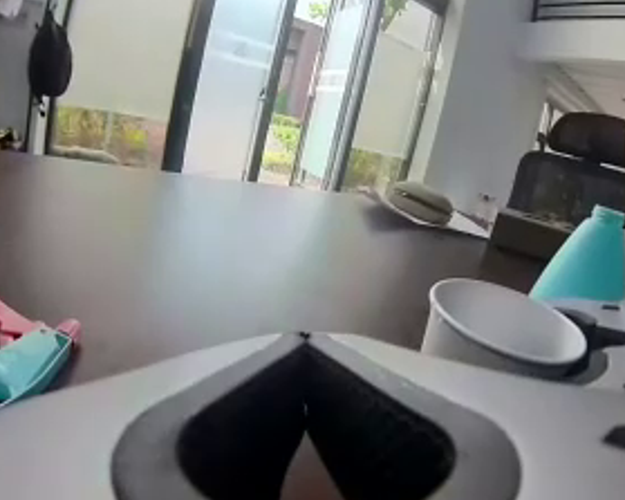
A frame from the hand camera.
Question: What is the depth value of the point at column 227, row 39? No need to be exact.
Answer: 7ft

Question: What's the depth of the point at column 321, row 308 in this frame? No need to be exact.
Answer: 1ft

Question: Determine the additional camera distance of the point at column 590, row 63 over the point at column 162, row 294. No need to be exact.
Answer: 8ft

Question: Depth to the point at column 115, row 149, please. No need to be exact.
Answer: 7ft

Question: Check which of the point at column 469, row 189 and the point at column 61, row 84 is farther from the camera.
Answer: the point at column 469, row 189

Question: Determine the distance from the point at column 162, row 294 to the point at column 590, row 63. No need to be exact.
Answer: 15ft

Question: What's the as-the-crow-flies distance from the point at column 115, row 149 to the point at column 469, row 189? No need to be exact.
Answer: 12ft

